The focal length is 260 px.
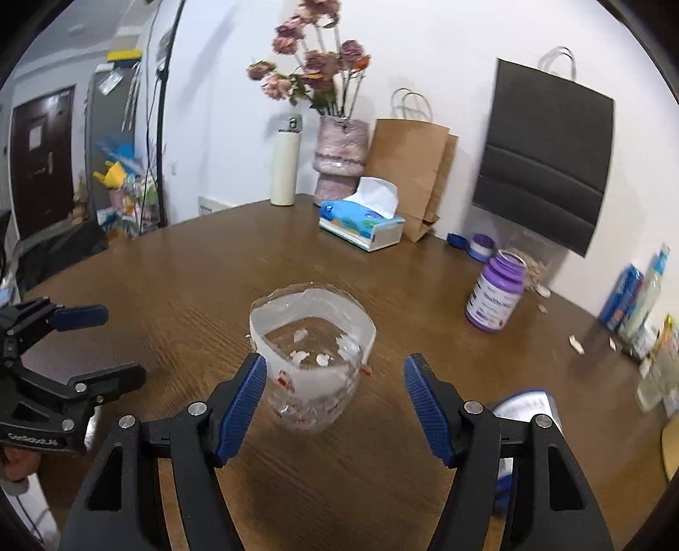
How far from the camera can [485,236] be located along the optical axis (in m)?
0.51

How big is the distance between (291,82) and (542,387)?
74.0 cm

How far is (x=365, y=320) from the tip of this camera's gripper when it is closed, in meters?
0.03

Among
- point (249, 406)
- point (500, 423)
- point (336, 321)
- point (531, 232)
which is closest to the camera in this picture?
point (500, 423)

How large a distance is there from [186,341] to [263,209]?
434 millimetres

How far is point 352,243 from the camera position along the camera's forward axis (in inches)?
18.09

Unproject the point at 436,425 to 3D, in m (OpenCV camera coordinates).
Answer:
(0.034, 0.046, 0.073)

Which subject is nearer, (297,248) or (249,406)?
(249,406)

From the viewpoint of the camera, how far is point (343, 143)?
53.3cm

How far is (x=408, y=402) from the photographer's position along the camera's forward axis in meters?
0.20

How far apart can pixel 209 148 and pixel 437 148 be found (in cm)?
103.3

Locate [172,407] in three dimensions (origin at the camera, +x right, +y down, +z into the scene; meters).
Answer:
(-0.129, 0.096, 0.162)

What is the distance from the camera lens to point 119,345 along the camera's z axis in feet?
0.64

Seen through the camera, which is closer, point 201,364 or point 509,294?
point 201,364

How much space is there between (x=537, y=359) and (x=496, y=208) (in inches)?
10.97

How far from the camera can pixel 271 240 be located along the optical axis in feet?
1.44

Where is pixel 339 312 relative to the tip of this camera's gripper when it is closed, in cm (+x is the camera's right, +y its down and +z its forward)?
(0.2, -2.1, 3.4)

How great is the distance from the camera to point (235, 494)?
11.9 centimetres

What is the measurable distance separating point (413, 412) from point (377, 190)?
39.3 centimetres

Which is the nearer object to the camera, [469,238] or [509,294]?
[509,294]

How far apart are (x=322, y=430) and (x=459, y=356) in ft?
0.56

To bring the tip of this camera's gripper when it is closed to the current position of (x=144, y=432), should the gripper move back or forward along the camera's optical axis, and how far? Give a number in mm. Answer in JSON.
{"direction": "back", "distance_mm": 70}

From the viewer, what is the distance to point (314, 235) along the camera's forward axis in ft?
1.58

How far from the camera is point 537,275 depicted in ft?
1.33

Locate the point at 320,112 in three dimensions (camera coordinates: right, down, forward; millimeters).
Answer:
(-35, -426, 533)

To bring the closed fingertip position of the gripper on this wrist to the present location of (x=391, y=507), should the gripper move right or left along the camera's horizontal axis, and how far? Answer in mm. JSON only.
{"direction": "right", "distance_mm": 37}

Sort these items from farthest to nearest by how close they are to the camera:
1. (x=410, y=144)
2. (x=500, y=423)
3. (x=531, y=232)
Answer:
(x=410, y=144), (x=531, y=232), (x=500, y=423)
